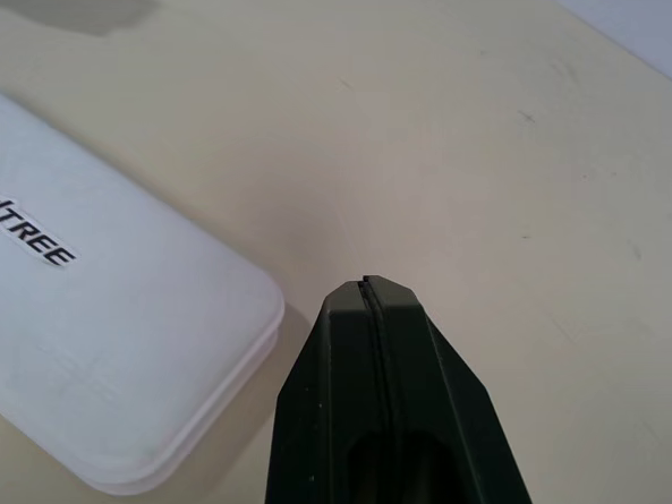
Of the point at (367, 379) and the point at (127, 33), nearest the camera position is the point at (367, 379).
The estimated depth of the point at (135, 26) from the camera is twenty-nine centimetres.
Of the point at (92, 181) and the point at (160, 331), the camera is closer to the point at (160, 331).
In camera coordinates, the point at (151, 293) has a depth of fifteen centimetres.
Relative to the camera, the point at (16, 152) sits at a depth of eighteen centimetres.
The 3D distance between the point at (127, 33) and the point at (160, 331) comes to twenty-three centimetres.
Measured point to point, the point at (367, 379) and the point at (92, 181) are sixteen centimetres apart.
The point at (16, 152) and the point at (151, 293) sit about nine centimetres from each other.
